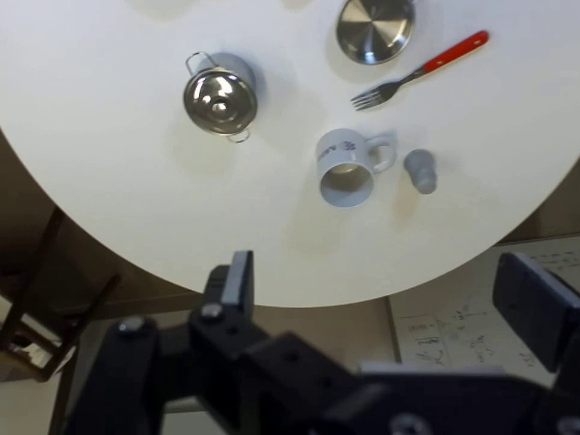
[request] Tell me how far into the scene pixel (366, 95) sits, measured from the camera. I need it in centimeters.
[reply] 62.5 centimetres
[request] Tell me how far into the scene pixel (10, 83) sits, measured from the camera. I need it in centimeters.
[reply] 63.9 centimetres
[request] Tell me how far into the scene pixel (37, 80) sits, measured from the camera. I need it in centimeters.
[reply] 63.5 centimetres
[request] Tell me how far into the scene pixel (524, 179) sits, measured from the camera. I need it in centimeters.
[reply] 70.3 centimetres
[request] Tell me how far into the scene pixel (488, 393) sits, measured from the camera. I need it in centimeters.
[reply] 9.1 centimetres
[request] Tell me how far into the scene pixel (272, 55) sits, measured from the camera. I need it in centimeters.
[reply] 60.1 centimetres
